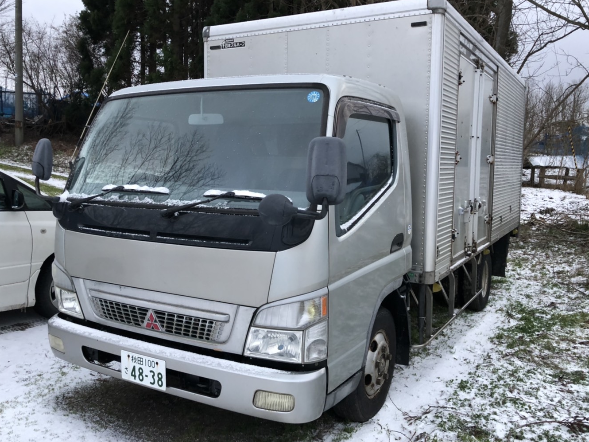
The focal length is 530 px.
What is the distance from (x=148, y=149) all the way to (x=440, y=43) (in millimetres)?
2309

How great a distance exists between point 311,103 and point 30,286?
3.66 metres

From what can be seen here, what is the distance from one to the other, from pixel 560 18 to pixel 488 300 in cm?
686

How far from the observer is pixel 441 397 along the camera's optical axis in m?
4.24

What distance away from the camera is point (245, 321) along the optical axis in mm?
2823

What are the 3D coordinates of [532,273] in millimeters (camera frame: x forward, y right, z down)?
(9050, 4052, 896)

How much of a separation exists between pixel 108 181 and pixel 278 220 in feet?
4.55

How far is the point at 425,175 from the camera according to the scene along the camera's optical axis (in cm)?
408

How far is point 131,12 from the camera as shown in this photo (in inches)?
684

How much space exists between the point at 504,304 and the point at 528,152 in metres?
17.9

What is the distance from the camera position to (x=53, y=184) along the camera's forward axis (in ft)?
46.5

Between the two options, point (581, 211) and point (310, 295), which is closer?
point (310, 295)

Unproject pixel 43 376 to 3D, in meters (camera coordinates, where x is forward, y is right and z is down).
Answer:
(4.28, -2.02, 1.25)

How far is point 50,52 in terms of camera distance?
22.0 m

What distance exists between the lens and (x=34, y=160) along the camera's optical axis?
12.1 feet

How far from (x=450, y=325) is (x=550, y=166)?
1723 centimetres

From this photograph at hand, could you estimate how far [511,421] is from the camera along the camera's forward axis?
3.89 metres

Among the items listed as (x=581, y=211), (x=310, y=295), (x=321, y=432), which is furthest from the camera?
(x=581, y=211)

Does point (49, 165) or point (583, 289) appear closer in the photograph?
point (49, 165)

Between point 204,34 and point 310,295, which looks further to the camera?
point 204,34

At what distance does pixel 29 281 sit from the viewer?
5187mm

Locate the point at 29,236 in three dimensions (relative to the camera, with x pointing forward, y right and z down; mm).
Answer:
(5111, -2555, 145)

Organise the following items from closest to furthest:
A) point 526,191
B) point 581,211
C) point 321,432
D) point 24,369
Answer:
point 321,432 → point 24,369 → point 581,211 → point 526,191
